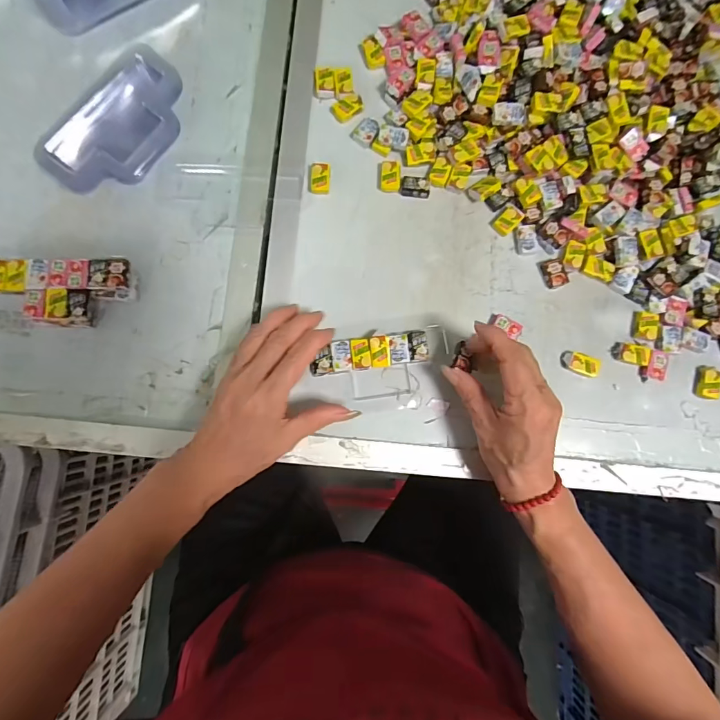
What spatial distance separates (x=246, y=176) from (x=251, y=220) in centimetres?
4.3

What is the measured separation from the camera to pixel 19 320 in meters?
0.360

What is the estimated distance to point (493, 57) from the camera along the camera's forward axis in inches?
14.58

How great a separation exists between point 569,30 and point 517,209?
0.170 metres

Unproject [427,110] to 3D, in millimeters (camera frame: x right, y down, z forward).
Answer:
(62, -229, 378)

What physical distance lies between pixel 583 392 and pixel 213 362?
1.079 feet

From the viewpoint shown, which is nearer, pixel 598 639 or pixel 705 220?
pixel 598 639

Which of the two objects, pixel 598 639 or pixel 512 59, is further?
pixel 512 59

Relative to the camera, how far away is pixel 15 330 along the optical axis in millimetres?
360

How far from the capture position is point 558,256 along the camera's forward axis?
1.248 feet

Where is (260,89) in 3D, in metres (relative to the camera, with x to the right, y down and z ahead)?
(-0.095, -0.258, 0.394)

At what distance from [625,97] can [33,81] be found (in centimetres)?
54.3

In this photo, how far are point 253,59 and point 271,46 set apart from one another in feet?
0.073

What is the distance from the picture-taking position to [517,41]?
376 mm

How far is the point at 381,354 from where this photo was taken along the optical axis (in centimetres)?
35.5

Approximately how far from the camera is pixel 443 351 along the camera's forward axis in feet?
1.186

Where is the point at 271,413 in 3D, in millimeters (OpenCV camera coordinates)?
(-63, 38, 293)

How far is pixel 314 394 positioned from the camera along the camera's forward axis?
36.0cm

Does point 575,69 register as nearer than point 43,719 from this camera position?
No

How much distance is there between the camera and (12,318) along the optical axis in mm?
361

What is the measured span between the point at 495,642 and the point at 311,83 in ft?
1.766
